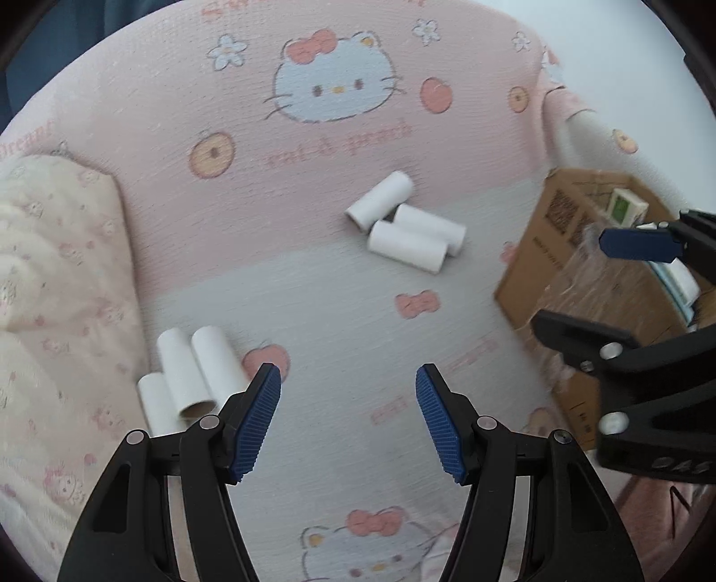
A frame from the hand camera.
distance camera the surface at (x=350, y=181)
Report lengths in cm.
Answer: Approximately 35.9cm.
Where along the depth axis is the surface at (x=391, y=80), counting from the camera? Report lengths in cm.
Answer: Maybe 29.1cm.
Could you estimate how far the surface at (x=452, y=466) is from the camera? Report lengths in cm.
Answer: I'd say 6.9cm.
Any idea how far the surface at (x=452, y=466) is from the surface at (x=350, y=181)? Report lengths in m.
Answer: Roughly 0.364m in a straight line.
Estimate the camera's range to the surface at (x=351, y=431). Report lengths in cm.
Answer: 23.9cm or so.
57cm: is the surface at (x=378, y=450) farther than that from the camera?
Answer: no
